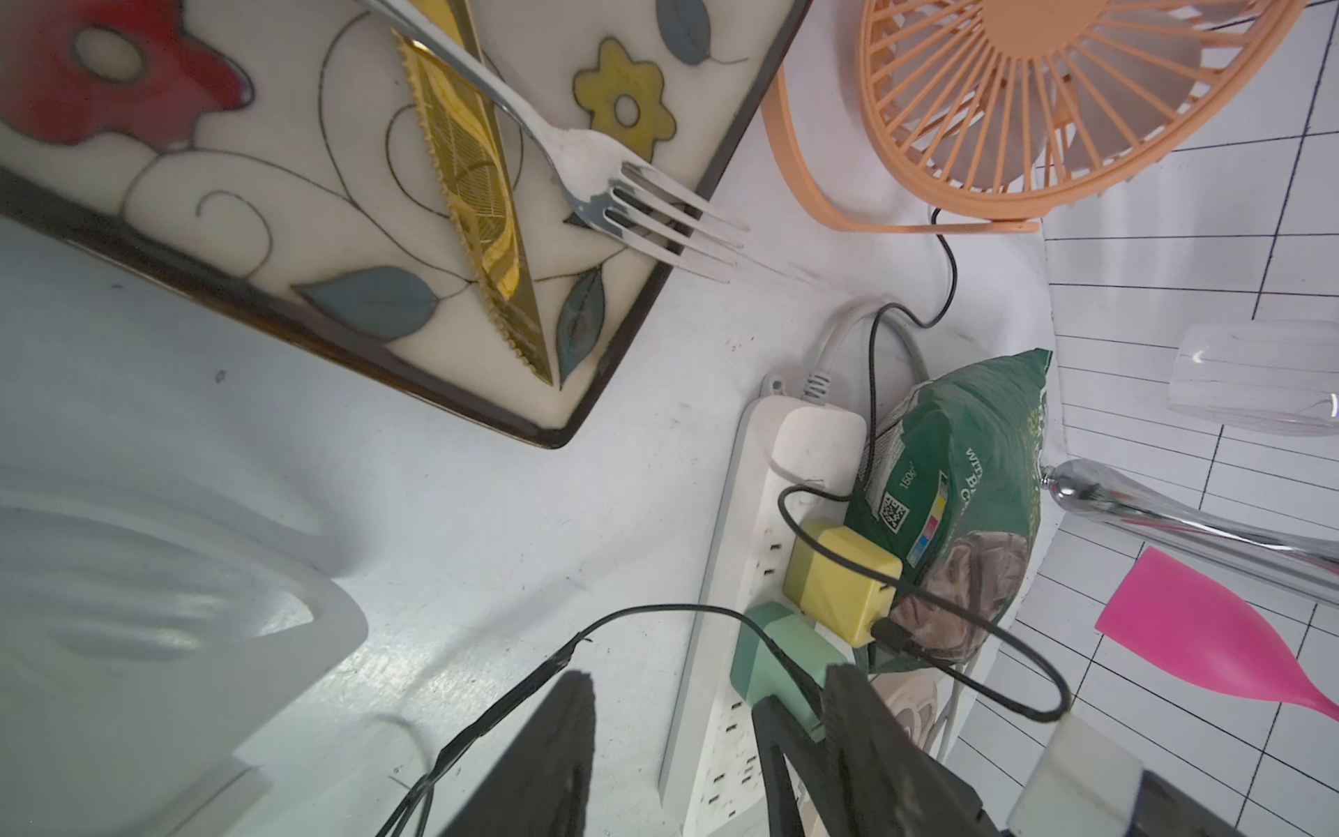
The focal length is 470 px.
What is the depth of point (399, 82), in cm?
11.0
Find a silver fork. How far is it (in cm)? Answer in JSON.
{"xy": [579, 157], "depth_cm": 13.8}
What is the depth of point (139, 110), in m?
0.088
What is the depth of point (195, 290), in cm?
9.8
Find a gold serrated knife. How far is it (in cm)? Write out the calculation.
Position in the image: (480, 181)
Opposite edges: (449, 214), (511, 196)
Size in the image = sqrt((511 - 449)^2 + (214 - 196)^2) = 65 px
Real size ≈ 1.7 cm
Depth = focal length * real size / size in the image = 470 * 1.7 / 65 = 12.3 cm
